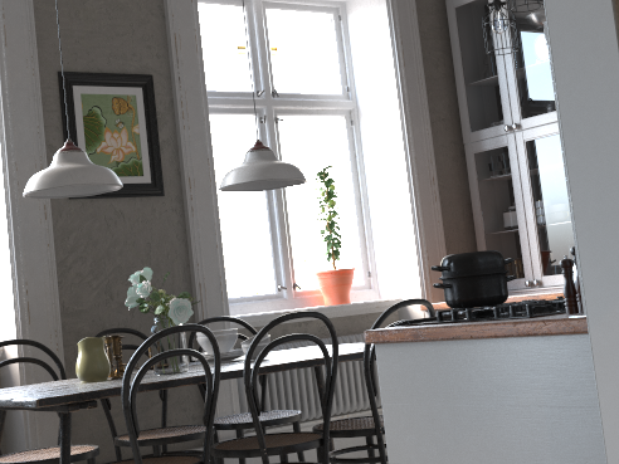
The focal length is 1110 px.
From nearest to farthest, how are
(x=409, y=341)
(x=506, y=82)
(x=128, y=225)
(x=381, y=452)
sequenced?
(x=409, y=341), (x=381, y=452), (x=128, y=225), (x=506, y=82)

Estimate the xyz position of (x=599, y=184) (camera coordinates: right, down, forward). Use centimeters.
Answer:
(60, -10, 237)

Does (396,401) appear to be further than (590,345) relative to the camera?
Yes

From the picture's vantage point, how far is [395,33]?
6.62 meters

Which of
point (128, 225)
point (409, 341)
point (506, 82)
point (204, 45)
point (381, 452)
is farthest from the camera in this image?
point (204, 45)

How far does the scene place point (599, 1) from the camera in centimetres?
234

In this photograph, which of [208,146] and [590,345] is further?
[208,146]

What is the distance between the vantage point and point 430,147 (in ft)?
21.9

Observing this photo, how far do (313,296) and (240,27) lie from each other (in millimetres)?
5046

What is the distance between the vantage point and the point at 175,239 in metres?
5.55

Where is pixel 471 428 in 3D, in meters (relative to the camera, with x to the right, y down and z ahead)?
(0.39, 0.48, 2.77)

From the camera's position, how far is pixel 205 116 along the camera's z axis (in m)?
5.71

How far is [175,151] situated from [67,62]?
71 centimetres

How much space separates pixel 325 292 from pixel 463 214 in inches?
40.6

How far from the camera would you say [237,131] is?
10.7 metres

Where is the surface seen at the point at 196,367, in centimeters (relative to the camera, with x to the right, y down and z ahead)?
(-45, 55, 449)

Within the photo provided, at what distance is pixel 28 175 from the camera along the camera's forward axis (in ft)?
16.6

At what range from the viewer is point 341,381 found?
6.28 m

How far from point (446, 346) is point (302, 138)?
8498 mm

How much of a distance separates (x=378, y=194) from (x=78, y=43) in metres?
2.22

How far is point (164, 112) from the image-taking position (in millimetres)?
5587

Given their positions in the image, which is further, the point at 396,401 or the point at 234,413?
the point at 234,413

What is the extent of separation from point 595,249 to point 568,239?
3.95 meters
